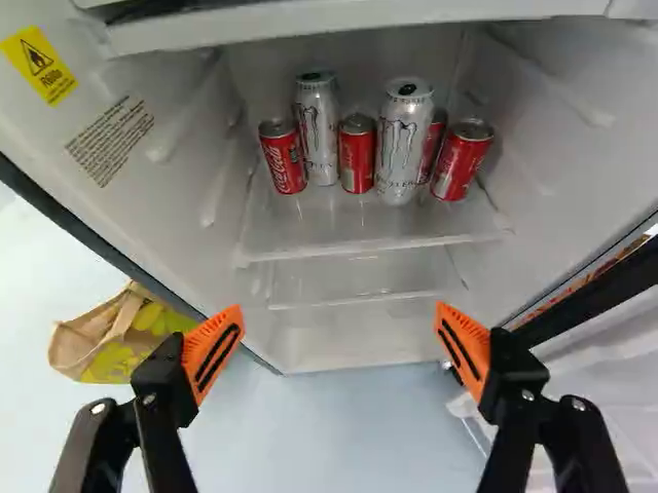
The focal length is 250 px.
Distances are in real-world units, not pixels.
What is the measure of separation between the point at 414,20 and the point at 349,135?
177 mm

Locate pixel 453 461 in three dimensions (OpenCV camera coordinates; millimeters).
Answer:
(233, 416, 490)

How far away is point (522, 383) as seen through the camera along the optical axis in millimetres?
111

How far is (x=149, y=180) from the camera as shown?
19.9 centimetres

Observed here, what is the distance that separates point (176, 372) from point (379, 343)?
57.9 centimetres

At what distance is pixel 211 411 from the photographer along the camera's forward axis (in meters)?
0.56

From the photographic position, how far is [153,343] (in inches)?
19.78

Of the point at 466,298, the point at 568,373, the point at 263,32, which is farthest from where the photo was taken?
the point at 466,298

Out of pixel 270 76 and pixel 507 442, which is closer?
pixel 507 442

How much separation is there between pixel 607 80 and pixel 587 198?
103 millimetres

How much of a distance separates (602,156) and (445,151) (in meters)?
0.16

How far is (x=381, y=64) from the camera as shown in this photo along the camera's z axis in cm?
40.5

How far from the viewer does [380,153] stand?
1.079 feet

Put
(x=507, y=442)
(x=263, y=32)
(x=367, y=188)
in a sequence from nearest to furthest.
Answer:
(x=507, y=442) → (x=263, y=32) → (x=367, y=188)

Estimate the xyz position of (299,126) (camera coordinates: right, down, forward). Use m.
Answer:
(-0.057, -0.187, 0.346)

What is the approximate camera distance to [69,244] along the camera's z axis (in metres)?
0.88

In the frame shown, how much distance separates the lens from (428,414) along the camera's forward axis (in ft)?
1.77

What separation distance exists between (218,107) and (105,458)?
0.38 m

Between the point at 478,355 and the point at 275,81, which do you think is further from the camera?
the point at 275,81

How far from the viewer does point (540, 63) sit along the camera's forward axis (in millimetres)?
265

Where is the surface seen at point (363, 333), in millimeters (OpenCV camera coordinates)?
(63, 200, 651)

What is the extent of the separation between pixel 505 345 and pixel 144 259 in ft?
0.85

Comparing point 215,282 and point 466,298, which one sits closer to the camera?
point 215,282
